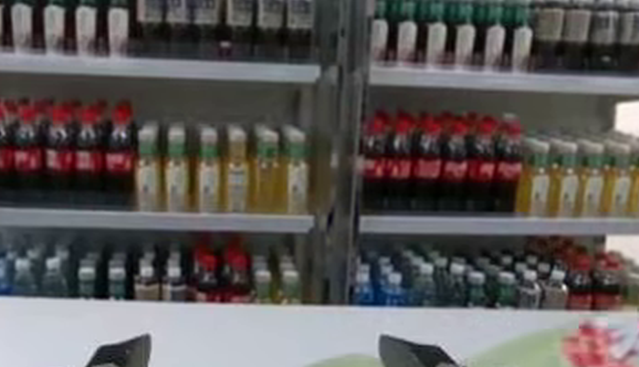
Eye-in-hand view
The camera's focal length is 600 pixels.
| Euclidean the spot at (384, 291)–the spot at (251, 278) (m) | 0.3 |
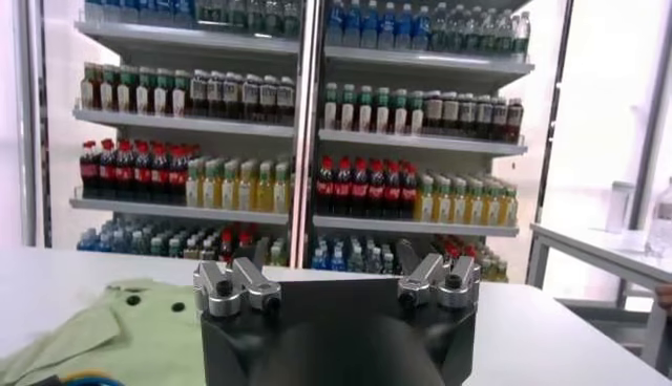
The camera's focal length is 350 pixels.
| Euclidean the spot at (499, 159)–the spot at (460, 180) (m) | 0.5 |
